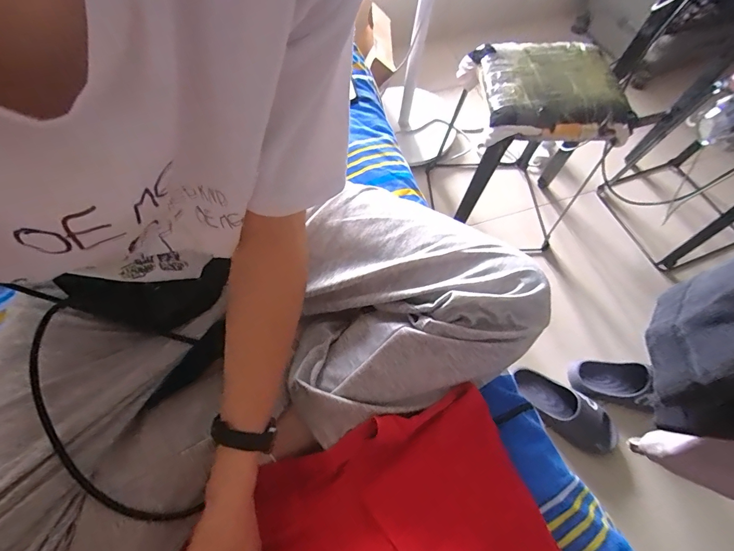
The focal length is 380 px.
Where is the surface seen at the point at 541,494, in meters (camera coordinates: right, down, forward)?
(0.197, 0.247, 0.423)

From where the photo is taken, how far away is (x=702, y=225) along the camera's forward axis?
1.173 metres

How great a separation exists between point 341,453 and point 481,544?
0.545 ft

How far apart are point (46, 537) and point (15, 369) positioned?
0.153 metres

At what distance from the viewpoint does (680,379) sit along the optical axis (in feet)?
0.551

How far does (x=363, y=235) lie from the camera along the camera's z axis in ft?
1.459

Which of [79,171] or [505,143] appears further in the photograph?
[505,143]

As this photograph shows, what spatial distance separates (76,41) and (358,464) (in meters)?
0.415

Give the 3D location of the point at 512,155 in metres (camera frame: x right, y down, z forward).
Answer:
(0.500, -0.412, 1.291)

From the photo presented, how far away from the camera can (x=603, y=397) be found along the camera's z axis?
0.933 meters

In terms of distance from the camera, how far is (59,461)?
0.317 m

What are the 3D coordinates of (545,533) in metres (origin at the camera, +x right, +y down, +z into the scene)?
(0.180, 0.261, 0.379)

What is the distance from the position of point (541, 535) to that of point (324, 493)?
8.91 inches

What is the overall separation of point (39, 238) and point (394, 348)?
1.001 feet

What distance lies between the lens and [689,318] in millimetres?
173

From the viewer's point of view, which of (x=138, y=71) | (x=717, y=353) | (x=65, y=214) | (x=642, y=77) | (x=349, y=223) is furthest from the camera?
(x=642, y=77)

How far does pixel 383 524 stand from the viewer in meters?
0.394

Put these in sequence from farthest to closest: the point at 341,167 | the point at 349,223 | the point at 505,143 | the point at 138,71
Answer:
the point at 505,143 > the point at 349,223 > the point at 341,167 > the point at 138,71

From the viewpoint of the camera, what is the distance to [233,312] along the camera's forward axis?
0.369 metres

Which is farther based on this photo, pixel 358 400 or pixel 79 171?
pixel 358 400

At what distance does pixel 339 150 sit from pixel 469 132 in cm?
107.5

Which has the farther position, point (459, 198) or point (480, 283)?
point (459, 198)

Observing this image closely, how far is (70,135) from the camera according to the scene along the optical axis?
208 mm
